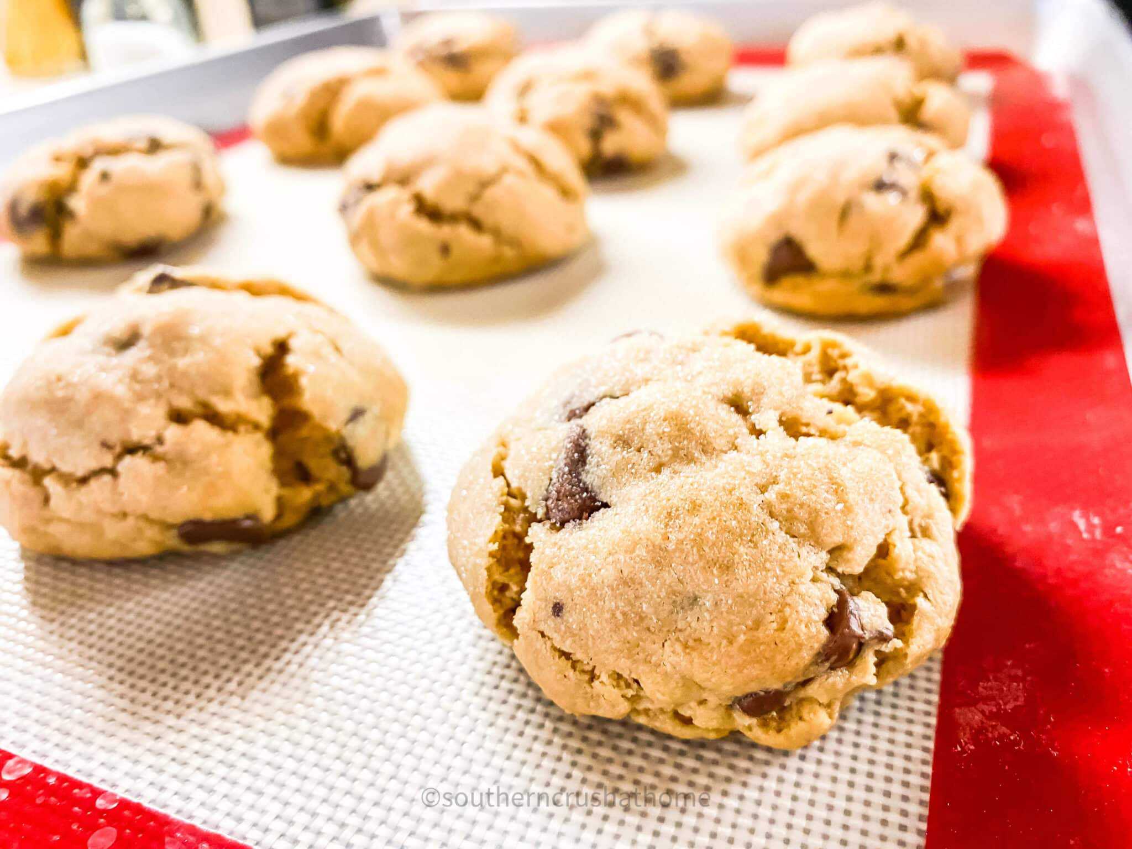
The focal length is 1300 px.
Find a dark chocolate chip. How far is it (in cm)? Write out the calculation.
Position in the image: (572, 481)
Endpoints: (569, 523), (575, 422)
Span in the image = √((575 − 569)² + (523 − 422)²) = 101 px
Real span ≈ 1.0 cm
Distance = focal length × real span ÷ span in the image = 1300 × 1.0 ÷ 101 = 12.9 cm
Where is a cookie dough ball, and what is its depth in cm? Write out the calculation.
Position in the image: (716, 532)
Endpoints: (449, 546), (964, 509)
Span in the image = √((964 − 449)² + (546 − 509)²) = 516 px
Real span ≈ 5.0 cm
Distance = focal length × real span ÷ span in the image = 1300 × 5.0 ÷ 516 = 12.6 cm
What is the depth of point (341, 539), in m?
0.154
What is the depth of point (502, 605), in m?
0.132
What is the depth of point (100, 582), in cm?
15.0
